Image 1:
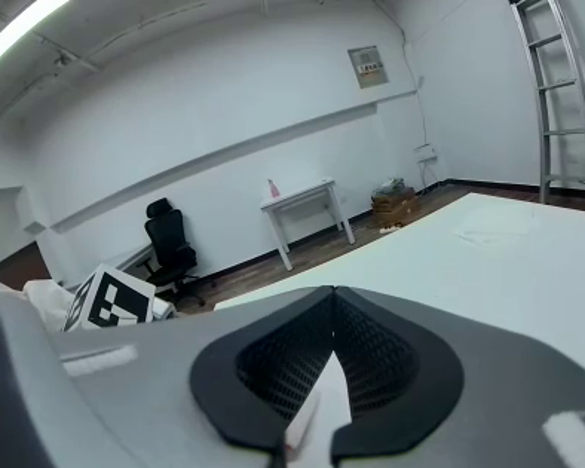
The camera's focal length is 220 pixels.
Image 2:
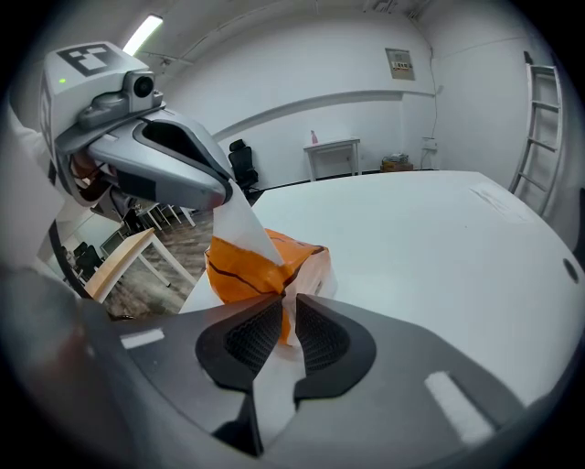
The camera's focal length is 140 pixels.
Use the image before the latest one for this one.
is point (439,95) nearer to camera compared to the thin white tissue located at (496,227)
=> Nope
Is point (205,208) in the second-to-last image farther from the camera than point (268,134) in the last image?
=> Yep
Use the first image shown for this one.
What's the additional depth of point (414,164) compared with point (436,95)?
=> 0.52 metres
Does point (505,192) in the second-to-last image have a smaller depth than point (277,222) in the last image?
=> Nope
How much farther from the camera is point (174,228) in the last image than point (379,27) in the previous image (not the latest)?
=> 0.83 metres
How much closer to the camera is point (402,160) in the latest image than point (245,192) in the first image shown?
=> 0.82 metres
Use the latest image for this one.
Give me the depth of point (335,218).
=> 0.25 metres
